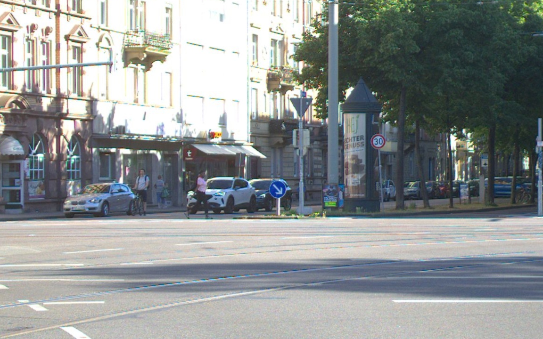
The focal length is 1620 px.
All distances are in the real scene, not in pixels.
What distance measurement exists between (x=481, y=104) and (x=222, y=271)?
5954cm

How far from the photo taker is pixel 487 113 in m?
79.3

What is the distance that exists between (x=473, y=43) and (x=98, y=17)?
18.4 meters

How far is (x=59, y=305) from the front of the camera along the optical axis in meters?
16.4

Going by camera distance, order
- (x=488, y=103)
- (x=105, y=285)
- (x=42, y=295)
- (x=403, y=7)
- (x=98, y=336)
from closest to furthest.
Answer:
(x=98, y=336), (x=42, y=295), (x=105, y=285), (x=403, y=7), (x=488, y=103)

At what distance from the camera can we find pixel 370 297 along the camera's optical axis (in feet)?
56.9

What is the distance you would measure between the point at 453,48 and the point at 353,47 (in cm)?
859

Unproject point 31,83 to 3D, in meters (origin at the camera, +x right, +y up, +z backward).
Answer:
(-10.32, 3.70, -70.05)

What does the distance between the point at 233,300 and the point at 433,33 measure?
53.4m

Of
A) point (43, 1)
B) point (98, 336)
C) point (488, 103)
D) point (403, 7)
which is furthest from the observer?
point (488, 103)

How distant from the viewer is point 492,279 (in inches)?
785

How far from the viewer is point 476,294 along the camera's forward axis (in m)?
17.8

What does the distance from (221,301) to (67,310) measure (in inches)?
69.6

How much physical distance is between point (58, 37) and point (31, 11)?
270cm

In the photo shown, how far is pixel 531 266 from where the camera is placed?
22.4 meters

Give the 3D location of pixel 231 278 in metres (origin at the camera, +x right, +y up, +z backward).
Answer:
(-0.49, -1.33, -19.81)

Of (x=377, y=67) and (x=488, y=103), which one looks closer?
(x=377, y=67)

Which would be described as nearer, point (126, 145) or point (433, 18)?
point (433, 18)

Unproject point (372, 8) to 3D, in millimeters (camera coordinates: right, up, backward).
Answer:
(4303, 6827, -68711)

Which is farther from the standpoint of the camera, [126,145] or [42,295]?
[126,145]

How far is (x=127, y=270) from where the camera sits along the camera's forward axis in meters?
21.3

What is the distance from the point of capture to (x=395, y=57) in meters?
67.4

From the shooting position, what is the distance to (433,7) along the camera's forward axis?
6827cm
